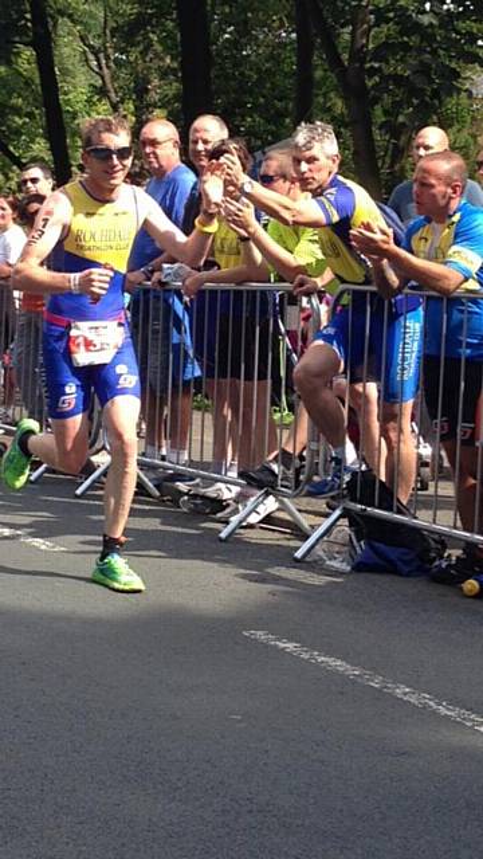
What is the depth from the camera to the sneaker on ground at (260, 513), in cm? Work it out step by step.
Opposite edges: (242, 527), (275, 499)
Real size across the line of sight ≈ 24.6 cm
Size in the image = √((275 - 242)² + (527 - 499)²) = 43 px
Focal length ≈ 1850 px
Distance from the camera = focal length × real size / size in the image = 1850 × 24.6 / 43 = 1058.4 cm
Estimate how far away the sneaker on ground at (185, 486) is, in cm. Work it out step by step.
Opposite edges: (174, 487), (201, 482)
Real size across the line of sight ≈ 17.6 cm
Size in the image = √((201 - 174)² + (487 - 482)²) = 27 px
Distance from the camera = focal length × real size / size in the image = 1850 × 17.6 / 27 = 1205.9 cm
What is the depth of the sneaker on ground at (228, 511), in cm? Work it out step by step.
Opposite edges: (217, 521), (240, 502)
Real size across the line of sight ≈ 17.9 cm
Size in the image = √((240 - 217)² + (521 - 502)²) = 30 px
Distance from the camera = focal length × real size / size in the image = 1850 × 17.9 / 30 = 1103.8 cm
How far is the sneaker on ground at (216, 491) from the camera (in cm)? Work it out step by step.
Opposite edges: (193, 488), (236, 495)
Real size across the line of sight ≈ 26.6 cm
Size in the image = √((236 - 193)² + (495 - 488)²) = 44 px
Distance from the camera = focal length × real size / size in the image = 1850 × 26.6 / 44 = 1118.4 cm
